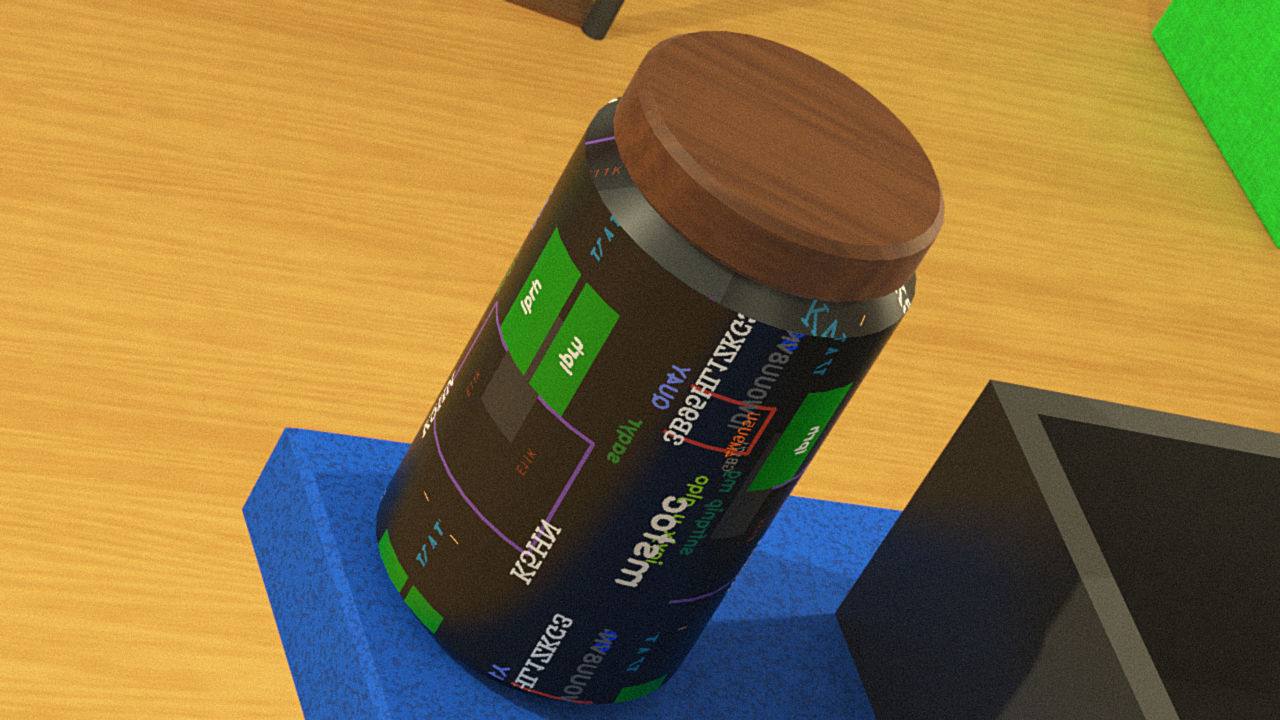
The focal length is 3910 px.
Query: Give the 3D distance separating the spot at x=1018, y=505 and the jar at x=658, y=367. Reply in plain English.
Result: Taking depth into account, the spot at x=1018, y=505 and the jar at x=658, y=367 are 108 mm apart.
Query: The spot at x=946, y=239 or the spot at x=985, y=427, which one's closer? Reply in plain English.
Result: Of the spot at x=946, y=239 and the spot at x=985, y=427, the one nearer the lens is the spot at x=985, y=427.
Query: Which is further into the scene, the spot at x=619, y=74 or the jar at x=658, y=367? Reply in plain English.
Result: Of the spot at x=619, y=74 and the jar at x=658, y=367, the one sitting further away is the spot at x=619, y=74.
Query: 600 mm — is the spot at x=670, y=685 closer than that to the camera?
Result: no
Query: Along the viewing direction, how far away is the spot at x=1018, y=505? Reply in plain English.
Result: In this image, the depth of the spot at x=1018, y=505 is roughly 838 mm.
